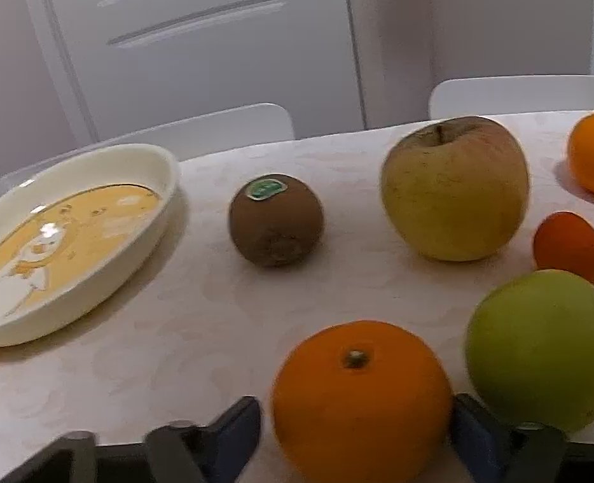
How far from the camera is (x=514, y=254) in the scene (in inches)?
8.68

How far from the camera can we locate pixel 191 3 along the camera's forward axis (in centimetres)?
108.3

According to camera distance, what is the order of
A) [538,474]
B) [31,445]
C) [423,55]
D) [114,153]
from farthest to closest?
1. [423,55]
2. [114,153]
3. [31,445]
4. [538,474]

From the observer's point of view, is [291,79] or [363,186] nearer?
[363,186]

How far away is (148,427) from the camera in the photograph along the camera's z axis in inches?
7.11

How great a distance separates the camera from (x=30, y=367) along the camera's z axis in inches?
8.91

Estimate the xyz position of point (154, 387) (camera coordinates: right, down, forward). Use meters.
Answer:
(-0.065, 0.063, 0.200)

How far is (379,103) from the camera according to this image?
4.054 feet

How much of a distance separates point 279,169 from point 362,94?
3.167 ft

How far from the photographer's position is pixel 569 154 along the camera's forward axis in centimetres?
25.0

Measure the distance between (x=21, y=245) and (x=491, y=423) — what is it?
349 mm

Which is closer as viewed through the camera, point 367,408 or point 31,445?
point 367,408

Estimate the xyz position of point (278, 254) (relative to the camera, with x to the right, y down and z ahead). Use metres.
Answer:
(-0.009, 0.006, 0.233)

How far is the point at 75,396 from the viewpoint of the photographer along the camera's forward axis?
0.670ft

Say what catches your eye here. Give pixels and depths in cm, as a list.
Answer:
- yellow apple (455,188): 19.0 cm
- kiwi (276,220): 23.0 cm
- cream oval dish (51,245): 31.6 cm
- green apple (545,349): 12.2 cm
- large orange (360,406): 11.9 cm

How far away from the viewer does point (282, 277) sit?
24.1 centimetres

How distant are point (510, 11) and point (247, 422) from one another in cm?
64.6

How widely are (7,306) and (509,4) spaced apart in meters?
0.67
